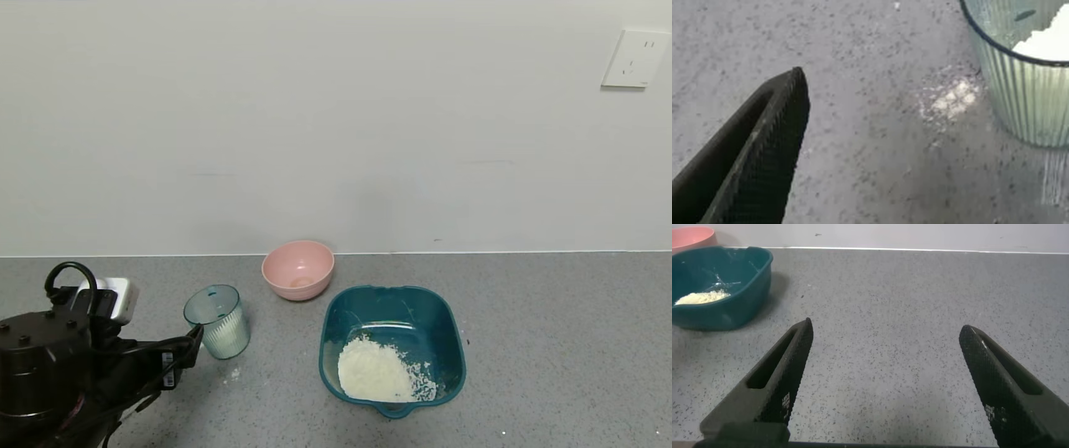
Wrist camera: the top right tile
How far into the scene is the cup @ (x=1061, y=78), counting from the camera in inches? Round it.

7

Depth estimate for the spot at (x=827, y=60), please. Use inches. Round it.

13

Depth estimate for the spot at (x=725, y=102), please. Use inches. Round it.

13

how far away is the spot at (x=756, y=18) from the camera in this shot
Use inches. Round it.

14

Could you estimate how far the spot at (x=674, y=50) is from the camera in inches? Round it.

15

